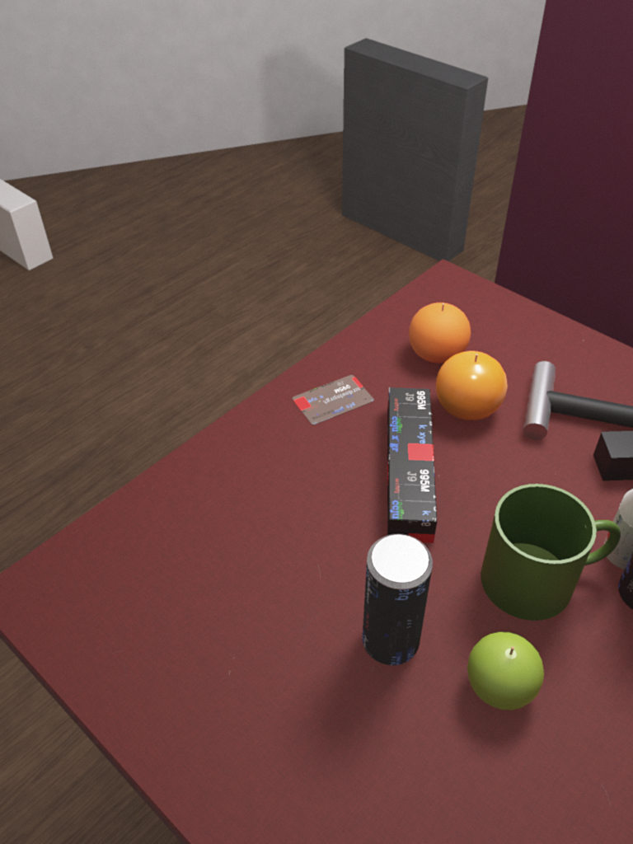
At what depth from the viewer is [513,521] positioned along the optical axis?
77.1 cm

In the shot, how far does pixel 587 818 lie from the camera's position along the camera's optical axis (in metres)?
0.62

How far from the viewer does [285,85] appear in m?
3.02

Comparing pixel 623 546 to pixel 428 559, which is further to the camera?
pixel 623 546

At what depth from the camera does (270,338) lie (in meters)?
2.30

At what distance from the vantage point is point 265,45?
9.512 feet

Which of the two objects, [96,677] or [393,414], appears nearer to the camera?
[96,677]

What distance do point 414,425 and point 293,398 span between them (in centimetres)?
16.5

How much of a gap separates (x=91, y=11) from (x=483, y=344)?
7.536 feet

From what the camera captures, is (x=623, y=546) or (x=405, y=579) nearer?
(x=405, y=579)

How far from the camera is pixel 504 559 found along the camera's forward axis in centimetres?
70.6

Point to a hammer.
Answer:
(565, 405)

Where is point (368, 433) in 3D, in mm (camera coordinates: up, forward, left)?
(-14, 916, -61)

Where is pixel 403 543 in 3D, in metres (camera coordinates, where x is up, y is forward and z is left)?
(-0.100, 0.645, -0.071)

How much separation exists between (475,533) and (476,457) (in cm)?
10.6

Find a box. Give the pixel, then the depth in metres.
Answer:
(410,465), 0.832 metres

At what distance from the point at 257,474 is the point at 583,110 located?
693 mm

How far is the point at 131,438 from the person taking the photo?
6.639 feet

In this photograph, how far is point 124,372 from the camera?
86.66 inches
